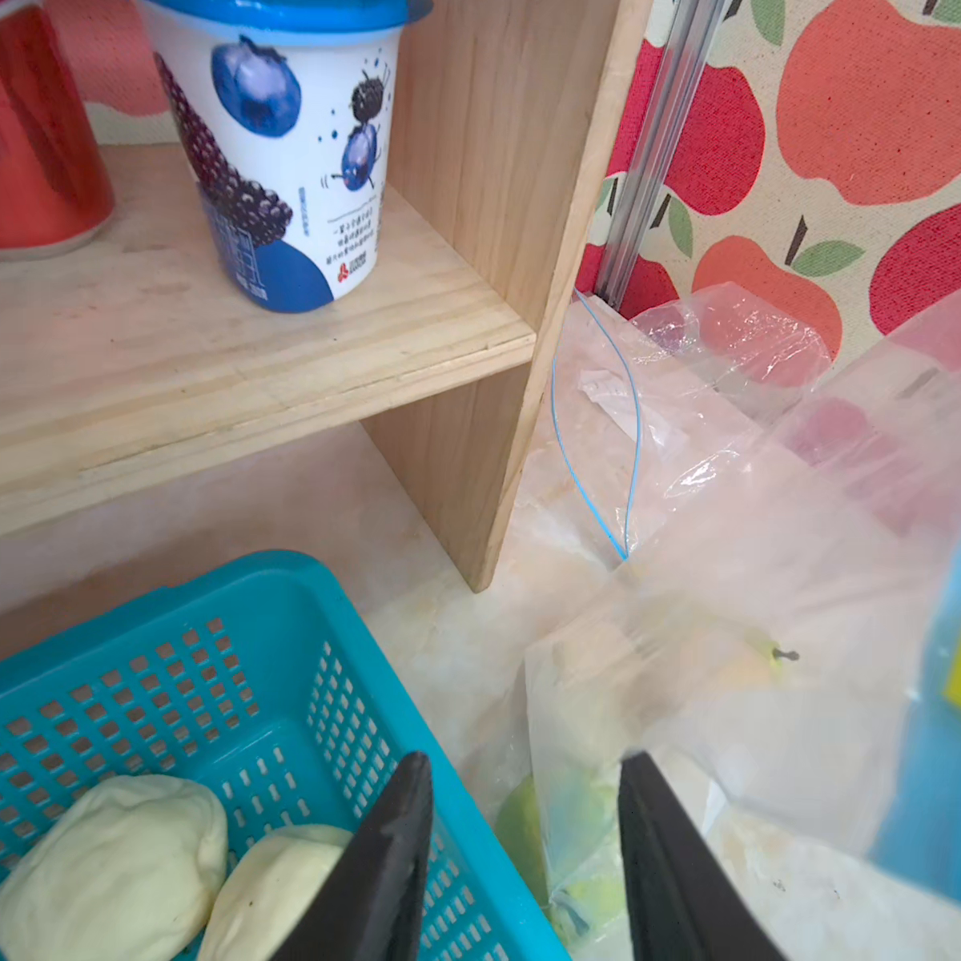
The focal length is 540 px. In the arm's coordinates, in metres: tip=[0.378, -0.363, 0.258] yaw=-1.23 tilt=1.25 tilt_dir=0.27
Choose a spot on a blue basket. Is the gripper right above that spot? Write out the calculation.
Blue basket: at (231, 682)
Spot straight below the gripper: (442, 919)
Gap right in the image: about -0.117 m
Gap up in the image: about 0.089 m
Image right, in the arm's axes = (cos(yaw), sin(yaw)) = (cos(-1.23), sin(-1.23)) = (0.334, -0.942)
Image up, in the arm's axes = (-sin(yaw), cos(yaw)) = (0.942, 0.334)
Move = gap right * image right + gap up * image up = -0.117 * (0.334, -0.942) + 0.089 * (0.942, 0.334) = (0.045, 0.140) m
Target = tip + move = (0.378, -0.363) + (0.045, 0.140) = (0.423, -0.223) m
Length of the move = sqrt(0.045^2 + 0.140^2) = 0.147 m
Lined up (within 0.02 m)? 0.147 >= 0.02, so no
